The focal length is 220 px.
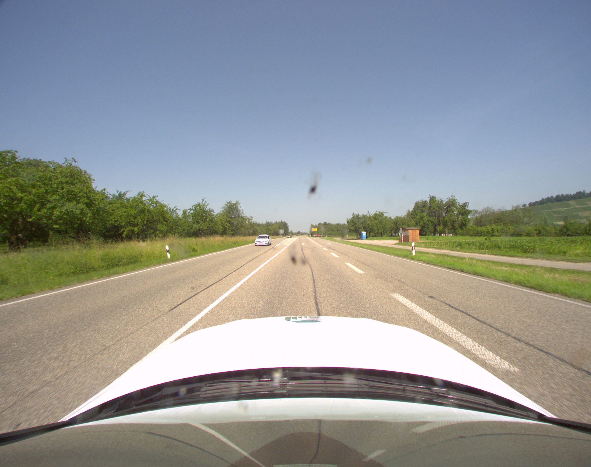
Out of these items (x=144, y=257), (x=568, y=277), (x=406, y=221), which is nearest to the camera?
(x=568, y=277)

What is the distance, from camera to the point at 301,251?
62.8ft

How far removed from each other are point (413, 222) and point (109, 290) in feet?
237

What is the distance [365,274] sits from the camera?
7996 mm

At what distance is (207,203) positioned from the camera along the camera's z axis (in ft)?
127

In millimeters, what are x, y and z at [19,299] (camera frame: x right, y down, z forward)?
(-6817, 1627, 5372)

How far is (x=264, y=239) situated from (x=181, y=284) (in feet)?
75.2

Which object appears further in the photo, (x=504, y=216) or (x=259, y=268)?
(x=504, y=216)

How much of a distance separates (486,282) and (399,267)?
3.25m

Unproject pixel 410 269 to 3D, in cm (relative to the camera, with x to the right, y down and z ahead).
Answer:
(451, 149, 903)

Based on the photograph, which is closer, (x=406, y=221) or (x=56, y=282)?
(x=56, y=282)

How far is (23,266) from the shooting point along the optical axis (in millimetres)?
8458

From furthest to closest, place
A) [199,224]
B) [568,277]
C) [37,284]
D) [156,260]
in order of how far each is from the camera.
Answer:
[199,224]
[156,260]
[568,277]
[37,284]

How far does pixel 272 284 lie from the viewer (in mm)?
6612

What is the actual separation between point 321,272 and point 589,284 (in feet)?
25.8

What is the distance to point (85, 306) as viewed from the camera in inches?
190

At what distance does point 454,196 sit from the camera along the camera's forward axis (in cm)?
7279

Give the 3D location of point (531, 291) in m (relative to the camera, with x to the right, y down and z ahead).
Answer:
(5.79, 1.47, 5.52)

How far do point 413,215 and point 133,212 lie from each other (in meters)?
79.6

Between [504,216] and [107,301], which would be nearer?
[107,301]

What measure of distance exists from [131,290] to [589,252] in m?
22.2

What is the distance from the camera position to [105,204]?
16243 mm

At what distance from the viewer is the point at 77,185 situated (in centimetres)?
1567
